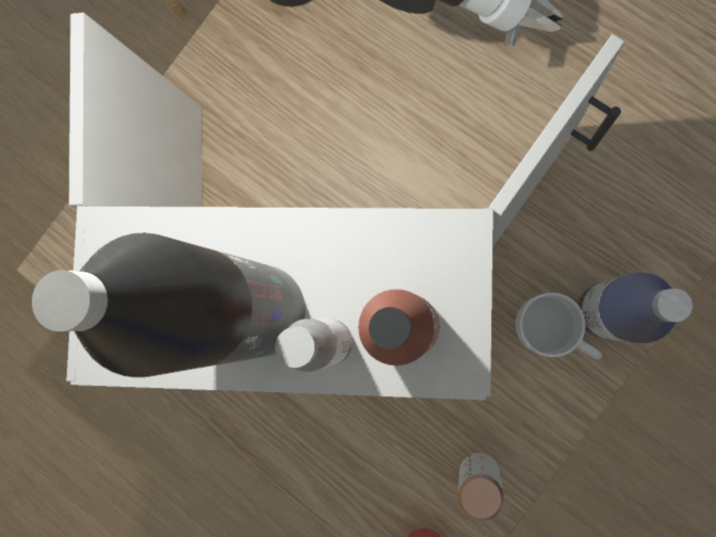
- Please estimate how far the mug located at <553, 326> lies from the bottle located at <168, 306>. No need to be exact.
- approximately 62 centimeters
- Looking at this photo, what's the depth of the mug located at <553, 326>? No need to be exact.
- approximately 88 centimeters
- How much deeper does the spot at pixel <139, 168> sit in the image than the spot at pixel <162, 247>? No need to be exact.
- approximately 40 centimeters
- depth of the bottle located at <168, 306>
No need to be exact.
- approximately 38 centimeters
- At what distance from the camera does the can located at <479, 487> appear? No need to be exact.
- approximately 75 centimeters
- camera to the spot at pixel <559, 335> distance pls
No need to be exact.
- approximately 88 centimeters
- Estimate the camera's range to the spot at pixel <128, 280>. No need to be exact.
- approximately 36 centimeters
